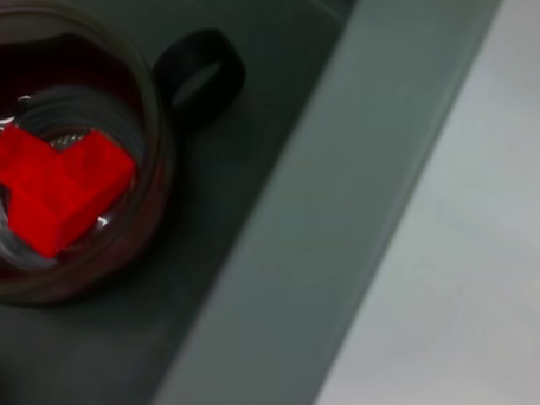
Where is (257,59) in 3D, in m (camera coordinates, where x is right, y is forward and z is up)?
(-0.004, 0.224, 0.045)

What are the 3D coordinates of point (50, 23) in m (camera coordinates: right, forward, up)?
(-0.056, 0.185, 0.046)

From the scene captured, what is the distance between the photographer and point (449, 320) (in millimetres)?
207

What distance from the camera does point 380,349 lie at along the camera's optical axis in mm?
206

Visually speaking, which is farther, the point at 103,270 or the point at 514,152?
the point at 514,152

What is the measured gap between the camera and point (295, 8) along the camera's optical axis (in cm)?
22.7

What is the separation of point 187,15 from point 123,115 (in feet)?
0.147

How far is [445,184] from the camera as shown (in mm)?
216

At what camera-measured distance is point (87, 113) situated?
0.208m

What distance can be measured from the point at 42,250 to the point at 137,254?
2.9cm

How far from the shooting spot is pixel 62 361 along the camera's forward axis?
0.208m

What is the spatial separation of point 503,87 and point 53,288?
144 mm

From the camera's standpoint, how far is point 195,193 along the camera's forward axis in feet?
0.710

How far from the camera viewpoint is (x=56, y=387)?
0.207m

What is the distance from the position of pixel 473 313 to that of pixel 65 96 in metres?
0.132

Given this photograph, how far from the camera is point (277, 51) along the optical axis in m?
0.225

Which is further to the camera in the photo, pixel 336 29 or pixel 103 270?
pixel 336 29

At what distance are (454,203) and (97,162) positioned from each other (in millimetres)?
104

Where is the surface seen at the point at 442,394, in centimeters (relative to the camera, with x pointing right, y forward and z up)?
(4.8, 20.3, -5.3)
